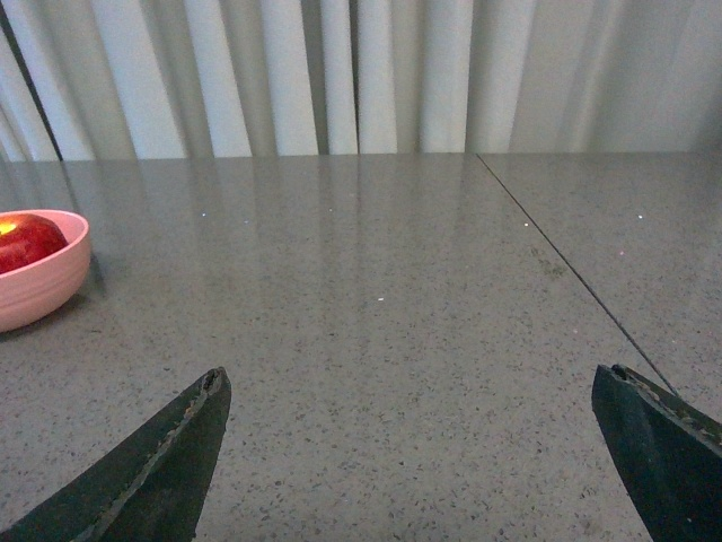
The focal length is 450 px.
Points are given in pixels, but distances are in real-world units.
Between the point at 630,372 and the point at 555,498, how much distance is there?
147 millimetres

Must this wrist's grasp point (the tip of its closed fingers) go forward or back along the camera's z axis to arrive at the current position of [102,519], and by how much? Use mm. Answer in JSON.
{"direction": "back", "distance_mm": 41}

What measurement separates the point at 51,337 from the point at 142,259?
0.121 m

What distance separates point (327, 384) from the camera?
0.910 ft

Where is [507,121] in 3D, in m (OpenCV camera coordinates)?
(0.235, -0.251, 0.725)

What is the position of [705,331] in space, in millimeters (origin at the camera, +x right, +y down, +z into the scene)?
(246, 39, 318)

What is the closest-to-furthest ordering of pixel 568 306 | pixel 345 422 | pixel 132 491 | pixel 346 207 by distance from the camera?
pixel 132 491 → pixel 345 422 → pixel 568 306 → pixel 346 207

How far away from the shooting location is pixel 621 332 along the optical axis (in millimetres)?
318

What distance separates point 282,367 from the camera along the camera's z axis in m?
0.291

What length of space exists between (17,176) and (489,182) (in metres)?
0.685

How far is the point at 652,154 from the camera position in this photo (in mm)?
707

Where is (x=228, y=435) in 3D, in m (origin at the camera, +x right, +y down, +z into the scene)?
(-0.073, 0.086, 0.244)

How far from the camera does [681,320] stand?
0.331 metres

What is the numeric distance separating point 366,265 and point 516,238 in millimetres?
160

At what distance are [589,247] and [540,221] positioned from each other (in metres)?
0.069

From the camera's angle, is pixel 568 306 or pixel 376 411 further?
pixel 568 306

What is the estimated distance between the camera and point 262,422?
0.824ft

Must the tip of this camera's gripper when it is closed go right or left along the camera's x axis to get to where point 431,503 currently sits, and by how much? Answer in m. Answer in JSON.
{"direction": "right", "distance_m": 0.025}

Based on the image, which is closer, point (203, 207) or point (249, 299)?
point (249, 299)

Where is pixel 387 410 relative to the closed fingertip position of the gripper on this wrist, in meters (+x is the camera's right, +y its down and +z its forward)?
(0.007, 0.055, 0.158)

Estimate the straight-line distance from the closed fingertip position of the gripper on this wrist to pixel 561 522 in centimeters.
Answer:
15.5

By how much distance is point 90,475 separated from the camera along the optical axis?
0.217 ft

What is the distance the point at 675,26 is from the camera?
2.158ft

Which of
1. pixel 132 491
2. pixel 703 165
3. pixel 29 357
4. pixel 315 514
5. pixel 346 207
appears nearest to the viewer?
pixel 132 491

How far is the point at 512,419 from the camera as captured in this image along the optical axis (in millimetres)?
250

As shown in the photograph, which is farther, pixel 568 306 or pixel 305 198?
pixel 305 198

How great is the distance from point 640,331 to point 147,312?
1.205 ft
